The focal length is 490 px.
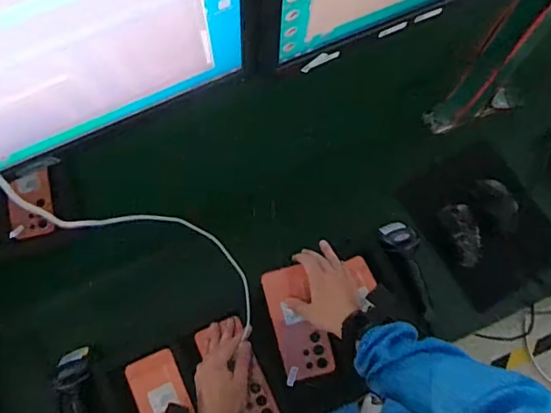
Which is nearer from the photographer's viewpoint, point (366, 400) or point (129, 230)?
point (366, 400)

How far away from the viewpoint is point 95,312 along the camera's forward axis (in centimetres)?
82.1

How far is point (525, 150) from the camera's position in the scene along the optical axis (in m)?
0.89

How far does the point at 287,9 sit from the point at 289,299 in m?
0.47

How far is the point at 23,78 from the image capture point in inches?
13.25

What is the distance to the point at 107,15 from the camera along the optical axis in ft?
1.02

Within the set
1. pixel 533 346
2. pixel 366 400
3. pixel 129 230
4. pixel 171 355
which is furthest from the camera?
pixel 533 346

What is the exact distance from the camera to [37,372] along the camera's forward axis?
2.581ft

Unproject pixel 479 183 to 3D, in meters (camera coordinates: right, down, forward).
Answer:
(0.382, -0.043, 0.926)

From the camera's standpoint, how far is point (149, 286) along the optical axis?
837 millimetres

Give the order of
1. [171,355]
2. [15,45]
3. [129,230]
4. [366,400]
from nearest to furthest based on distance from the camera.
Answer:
[15,45] < [366,400] < [171,355] < [129,230]

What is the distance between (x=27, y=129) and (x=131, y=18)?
15.4 centimetres

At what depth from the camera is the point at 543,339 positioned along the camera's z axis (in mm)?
1424

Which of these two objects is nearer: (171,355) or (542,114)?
(171,355)

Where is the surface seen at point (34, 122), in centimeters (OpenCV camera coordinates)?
(-19.8, -6.9, 40.7)

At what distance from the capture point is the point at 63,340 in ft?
2.63

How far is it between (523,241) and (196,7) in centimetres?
77.0

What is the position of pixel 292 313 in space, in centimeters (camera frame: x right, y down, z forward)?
(2.6, 16.3, 75.5)

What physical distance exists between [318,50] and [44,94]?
25.1 centimetres

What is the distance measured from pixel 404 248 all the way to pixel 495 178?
0.835ft

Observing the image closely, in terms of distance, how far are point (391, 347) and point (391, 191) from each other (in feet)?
1.17

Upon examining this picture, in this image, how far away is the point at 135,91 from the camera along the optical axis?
431 mm

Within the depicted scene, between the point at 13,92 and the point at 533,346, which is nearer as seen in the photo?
the point at 13,92
